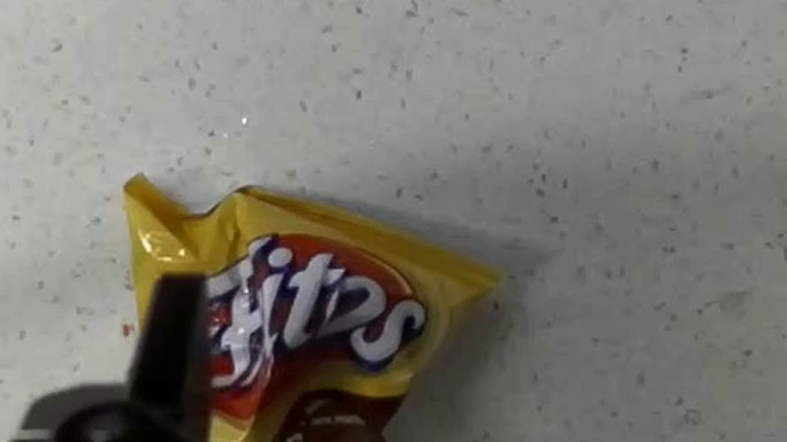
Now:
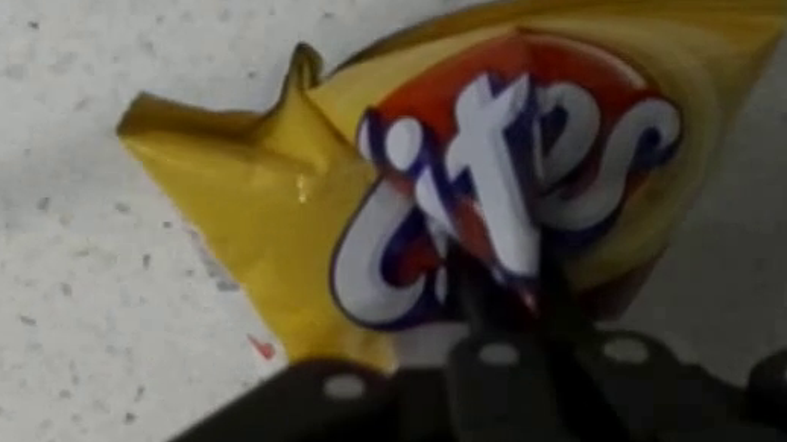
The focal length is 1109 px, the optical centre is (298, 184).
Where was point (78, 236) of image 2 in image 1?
hidden
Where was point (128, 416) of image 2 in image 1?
out of view
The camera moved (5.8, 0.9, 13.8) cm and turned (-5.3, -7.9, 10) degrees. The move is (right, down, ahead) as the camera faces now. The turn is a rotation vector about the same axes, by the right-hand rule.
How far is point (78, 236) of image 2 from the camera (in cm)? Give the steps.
Match in image 1: hidden, so can't triangulate
Estimated depth ≈ 22.7 cm
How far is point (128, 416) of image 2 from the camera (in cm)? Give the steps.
Match in image 1: out of view, so can't triangulate
Estimated depth ≈ 24.0 cm
